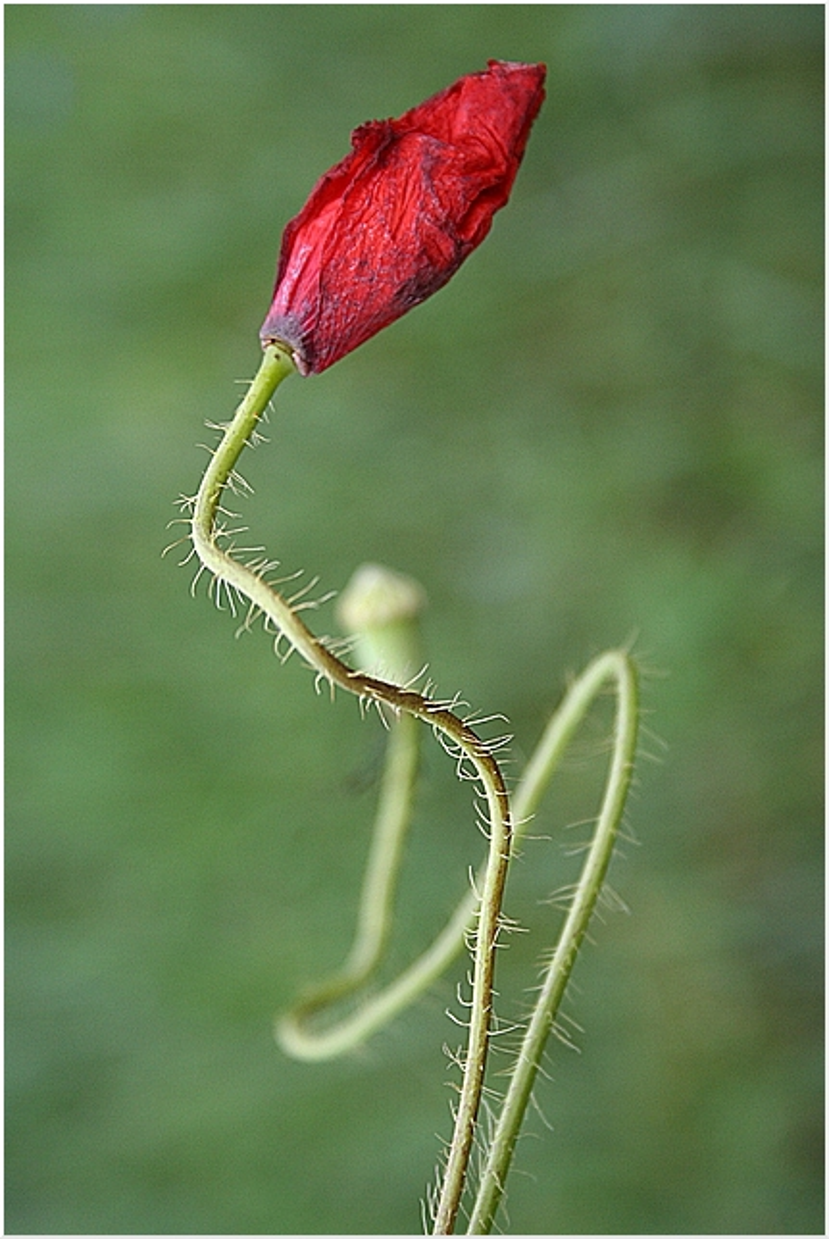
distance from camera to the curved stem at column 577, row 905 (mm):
239
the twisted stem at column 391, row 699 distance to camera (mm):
206
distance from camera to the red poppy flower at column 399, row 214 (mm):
224
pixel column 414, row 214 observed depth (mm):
224
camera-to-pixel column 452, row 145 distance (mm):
227
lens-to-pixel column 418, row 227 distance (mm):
223
